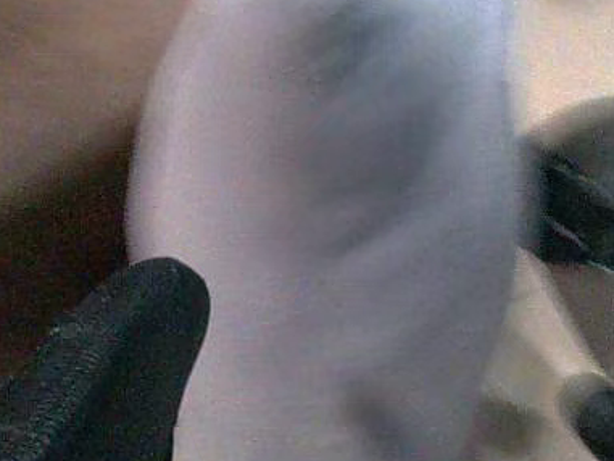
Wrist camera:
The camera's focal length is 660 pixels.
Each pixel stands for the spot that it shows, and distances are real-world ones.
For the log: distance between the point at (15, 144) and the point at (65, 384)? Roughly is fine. The point at (65, 384) lies at a distance from the point at (15, 144) of about 0.28 metres.
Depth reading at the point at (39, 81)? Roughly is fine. The depth of the point at (39, 81) is 0.33 metres.
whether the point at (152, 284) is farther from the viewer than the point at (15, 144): no
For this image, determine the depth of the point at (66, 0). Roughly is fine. Relative to the camera, the point at (66, 0) sits at a depth of 0.36 metres.
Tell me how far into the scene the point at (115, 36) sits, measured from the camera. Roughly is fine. From the lens, the point at (115, 36) is about 0.36 metres away.
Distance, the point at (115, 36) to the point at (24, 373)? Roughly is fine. Going straight from the point at (115, 36) to the point at (24, 373) covers 0.32 metres.
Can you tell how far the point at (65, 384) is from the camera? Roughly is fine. The point at (65, 384) is at a depth of 0.07 metres.
